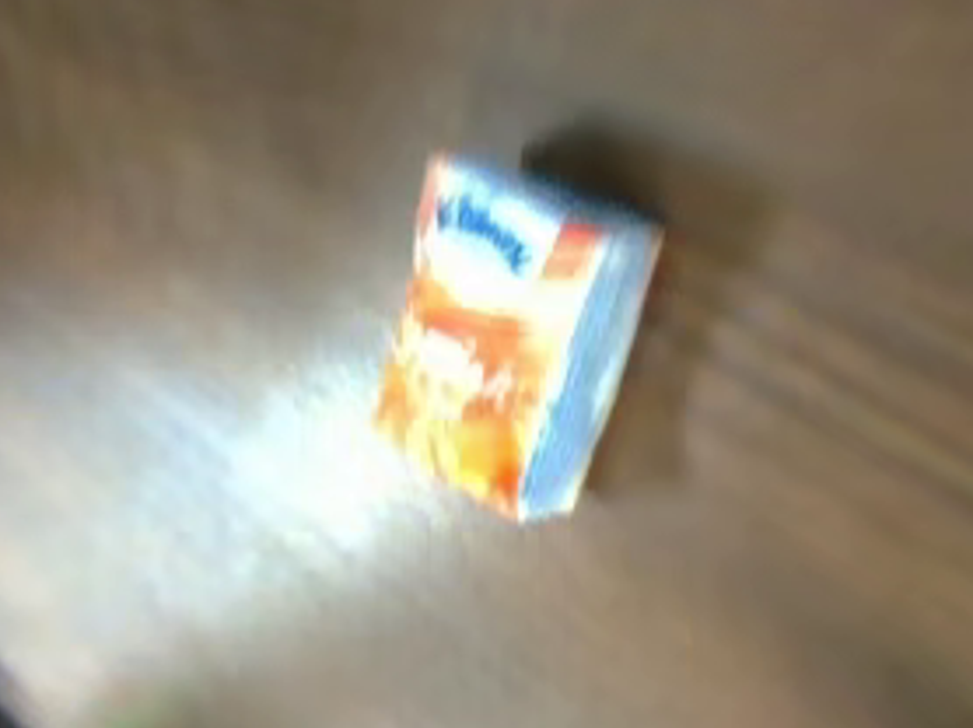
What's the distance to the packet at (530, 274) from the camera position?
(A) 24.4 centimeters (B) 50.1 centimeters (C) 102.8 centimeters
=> (A) 24.4 centimeters
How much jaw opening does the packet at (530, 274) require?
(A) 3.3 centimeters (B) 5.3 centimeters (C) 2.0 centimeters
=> (B) 5.3 centimeters
